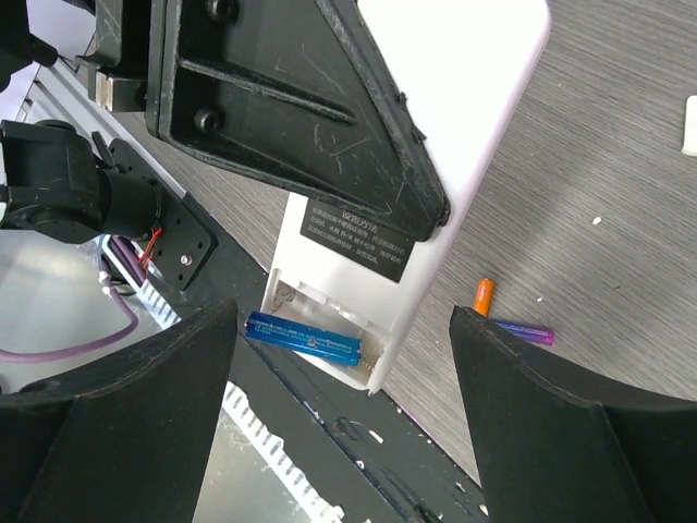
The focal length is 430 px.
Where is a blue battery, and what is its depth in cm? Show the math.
Location: (284, 332)
Edge pixels: (246, 322), (360, 354)
Span in pixels = √((360 - 246)² + (354 - 322)²) = 118 px
Actual span ≈ 4.2 cm
Distance from the camera = focal length · actual span / span in pixels = 430 · 4.2 / 118 = 15.3 cm
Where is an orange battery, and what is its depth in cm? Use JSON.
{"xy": [485, 291], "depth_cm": 29.3}
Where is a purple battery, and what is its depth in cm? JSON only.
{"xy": [536, 335], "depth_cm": 27.7}
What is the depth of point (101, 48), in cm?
11.4
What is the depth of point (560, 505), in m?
0.07
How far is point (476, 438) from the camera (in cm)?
11.9
